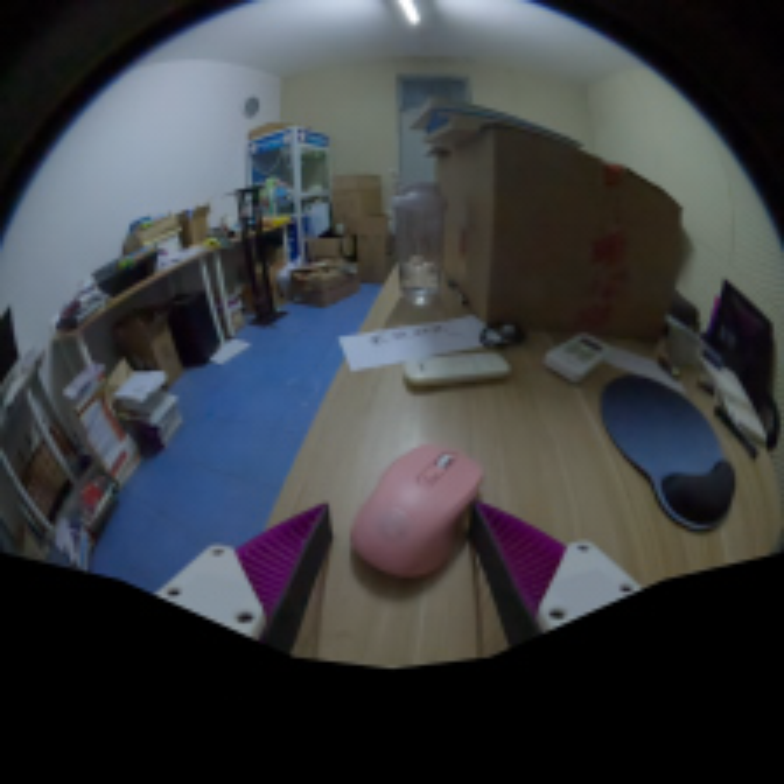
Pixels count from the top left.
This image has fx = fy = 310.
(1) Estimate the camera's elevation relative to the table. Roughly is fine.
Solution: 0.19 metres
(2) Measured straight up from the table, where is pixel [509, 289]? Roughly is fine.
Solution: 0.06 metres
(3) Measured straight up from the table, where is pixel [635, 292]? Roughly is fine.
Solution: 0.09 metres
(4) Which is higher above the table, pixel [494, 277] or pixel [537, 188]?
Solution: pixel [537, 188]
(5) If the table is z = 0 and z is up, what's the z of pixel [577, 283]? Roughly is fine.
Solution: 0.09 metres
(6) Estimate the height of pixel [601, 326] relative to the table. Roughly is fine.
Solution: 0.02 metres
